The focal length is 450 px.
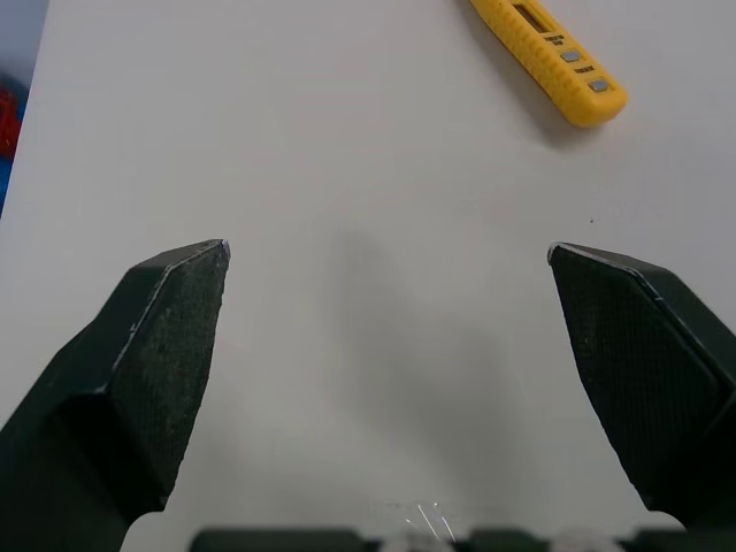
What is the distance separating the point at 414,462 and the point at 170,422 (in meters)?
0.06

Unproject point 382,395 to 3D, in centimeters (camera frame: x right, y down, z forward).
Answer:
(0.4, 3.1, 11.8)

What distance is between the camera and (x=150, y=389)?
0.06 m

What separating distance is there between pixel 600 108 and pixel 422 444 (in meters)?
0.11

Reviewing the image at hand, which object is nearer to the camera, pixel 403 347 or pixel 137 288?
pixel 137 288

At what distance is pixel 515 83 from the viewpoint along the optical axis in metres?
0.16

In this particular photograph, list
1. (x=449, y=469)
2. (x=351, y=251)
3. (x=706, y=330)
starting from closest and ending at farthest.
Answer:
(x=706, y=330) → (x=449, y=469) → (x=351, y=251)

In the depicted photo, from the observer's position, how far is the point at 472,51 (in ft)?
0.56

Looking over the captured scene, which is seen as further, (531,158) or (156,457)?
(531,158)

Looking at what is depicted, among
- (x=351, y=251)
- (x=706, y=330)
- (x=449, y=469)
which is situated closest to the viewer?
(x=706, y=330)

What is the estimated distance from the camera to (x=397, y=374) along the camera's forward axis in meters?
0.12

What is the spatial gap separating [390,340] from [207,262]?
58 millimetres

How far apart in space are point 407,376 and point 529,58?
119 mm

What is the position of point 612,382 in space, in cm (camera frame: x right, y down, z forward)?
(4.1, 1.8, 7.5)

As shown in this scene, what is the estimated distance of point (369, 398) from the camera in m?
0.12

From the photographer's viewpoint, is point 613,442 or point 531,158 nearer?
point 613,442

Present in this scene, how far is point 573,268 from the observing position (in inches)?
3.51

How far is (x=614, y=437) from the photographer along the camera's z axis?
7.5 centimetres

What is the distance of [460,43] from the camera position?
17.3cm

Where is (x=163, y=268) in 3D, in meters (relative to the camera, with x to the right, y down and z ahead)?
(-0.031, -0.001, 0.069)

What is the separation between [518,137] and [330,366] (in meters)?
0.10

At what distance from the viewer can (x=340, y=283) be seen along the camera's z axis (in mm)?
136
